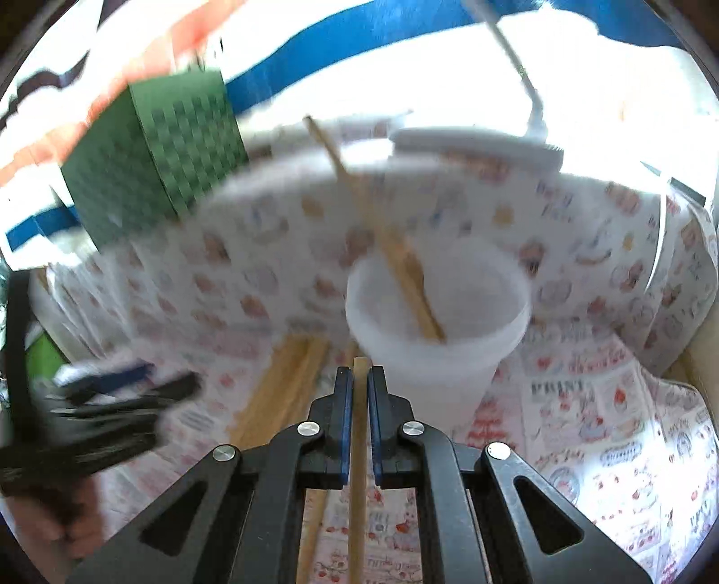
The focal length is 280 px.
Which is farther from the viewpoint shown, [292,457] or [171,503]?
[292,457]

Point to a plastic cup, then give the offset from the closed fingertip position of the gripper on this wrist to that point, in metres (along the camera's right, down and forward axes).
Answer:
[430,347], offset (0.027, -0.019, -0.022)

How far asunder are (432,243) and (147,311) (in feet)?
1.21

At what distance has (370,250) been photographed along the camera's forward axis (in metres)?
0.20

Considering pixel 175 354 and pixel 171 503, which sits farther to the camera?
pixel 175 354

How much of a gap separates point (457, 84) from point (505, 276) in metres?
0.21

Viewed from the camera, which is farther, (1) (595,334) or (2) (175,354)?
(2) (175,354)

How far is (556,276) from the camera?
0.614 feet

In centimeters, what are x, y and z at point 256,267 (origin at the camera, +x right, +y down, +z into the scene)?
(-9.1, -3.2, 23.0)

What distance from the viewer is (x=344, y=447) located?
2.84 inches

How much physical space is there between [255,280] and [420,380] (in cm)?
17.9

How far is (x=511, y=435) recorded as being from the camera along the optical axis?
15.6 centimetres

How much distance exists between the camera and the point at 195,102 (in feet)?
0.55

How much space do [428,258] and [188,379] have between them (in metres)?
0.18

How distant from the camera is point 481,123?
155 millimetres

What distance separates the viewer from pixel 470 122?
0.523ft

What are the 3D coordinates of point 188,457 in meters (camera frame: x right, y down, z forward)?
(-0.145, 0.130, 0.173)

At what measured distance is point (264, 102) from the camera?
23.2 cm
